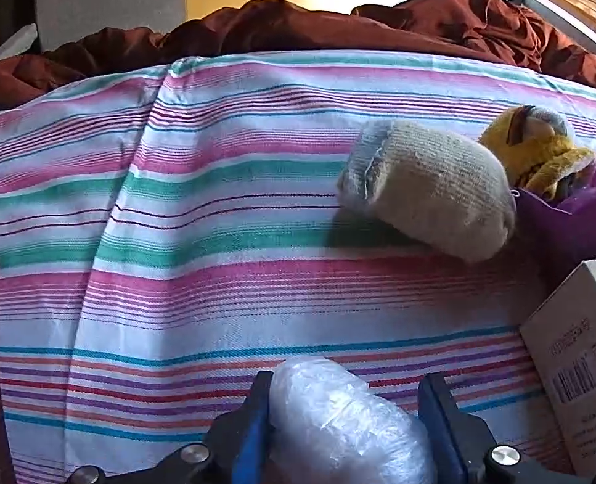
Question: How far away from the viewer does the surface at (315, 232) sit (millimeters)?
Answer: 168 mm

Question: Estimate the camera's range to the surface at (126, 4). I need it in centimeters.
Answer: 63.3 cm

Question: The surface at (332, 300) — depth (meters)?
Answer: 0.147 m

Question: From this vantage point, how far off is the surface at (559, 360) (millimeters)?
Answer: 111 mm

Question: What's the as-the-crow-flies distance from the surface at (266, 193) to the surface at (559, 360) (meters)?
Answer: 0.148 m

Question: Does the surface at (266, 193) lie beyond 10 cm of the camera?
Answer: Yes

